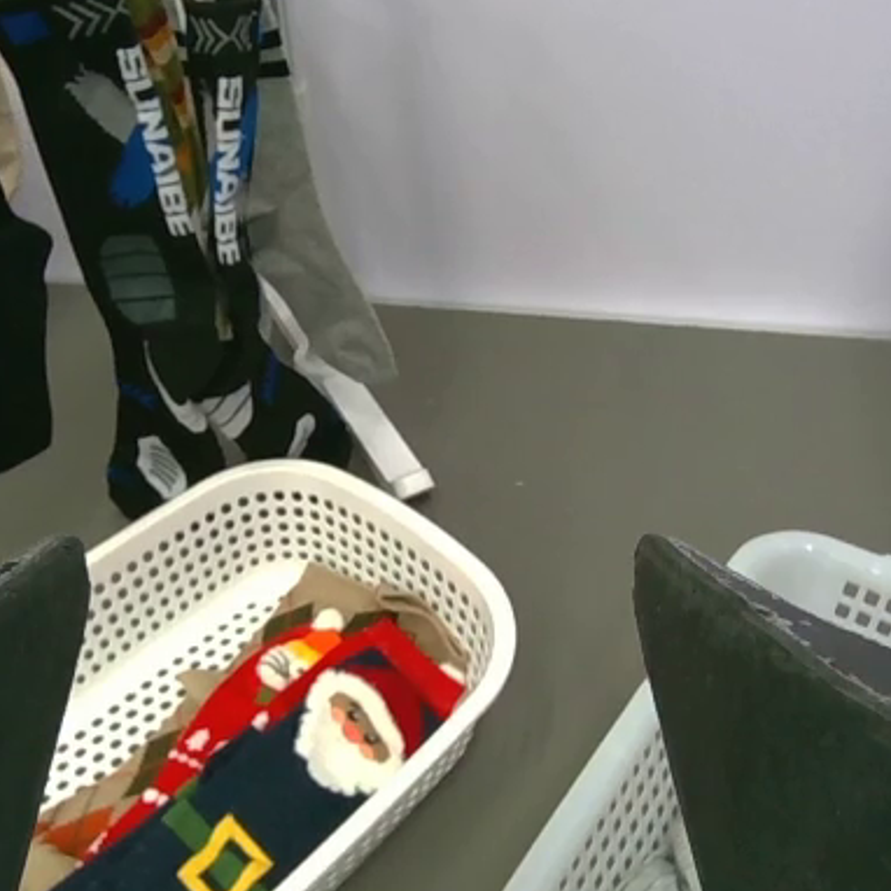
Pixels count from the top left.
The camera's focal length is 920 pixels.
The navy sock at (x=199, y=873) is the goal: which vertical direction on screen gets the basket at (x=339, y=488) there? down
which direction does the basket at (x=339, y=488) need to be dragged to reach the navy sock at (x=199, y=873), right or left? left
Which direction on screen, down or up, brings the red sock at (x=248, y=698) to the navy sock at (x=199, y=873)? down
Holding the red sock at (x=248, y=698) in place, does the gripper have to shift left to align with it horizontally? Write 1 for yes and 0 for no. 1
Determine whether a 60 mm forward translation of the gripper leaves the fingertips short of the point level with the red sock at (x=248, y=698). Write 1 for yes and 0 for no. 1
